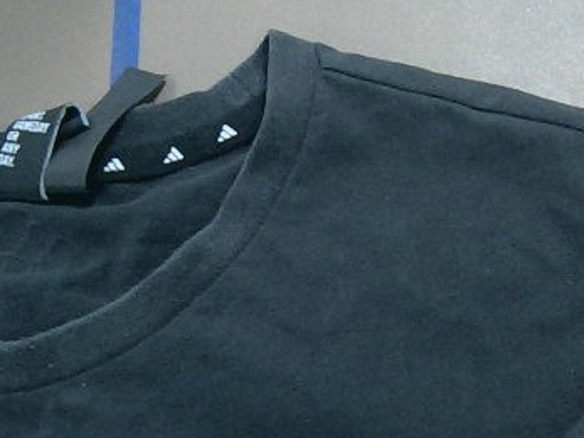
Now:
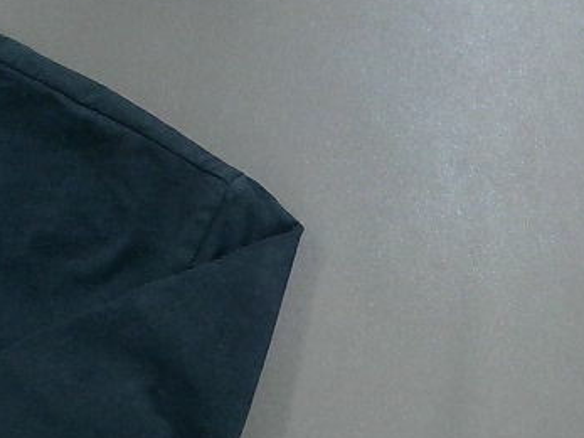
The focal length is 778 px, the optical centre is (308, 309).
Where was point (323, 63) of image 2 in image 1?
out of view
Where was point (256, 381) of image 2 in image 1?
out of view
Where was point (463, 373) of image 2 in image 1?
out of view
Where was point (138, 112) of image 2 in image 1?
[554, 105]
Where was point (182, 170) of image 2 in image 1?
out of view
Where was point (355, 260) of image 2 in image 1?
out of view
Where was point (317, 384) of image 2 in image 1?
out of view
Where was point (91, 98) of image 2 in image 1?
[490, 102]
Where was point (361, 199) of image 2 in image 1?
out of view
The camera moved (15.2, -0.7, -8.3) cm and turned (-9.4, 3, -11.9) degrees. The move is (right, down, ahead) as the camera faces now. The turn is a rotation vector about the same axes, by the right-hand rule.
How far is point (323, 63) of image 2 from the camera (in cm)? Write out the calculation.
Same point in image 1: out of view, so can't triangulate
Depth ≈ 33.3 cm
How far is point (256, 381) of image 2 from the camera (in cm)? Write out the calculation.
Same point in image 1: out of view, so can't triangulate
Depth ≈ 30.6 cm
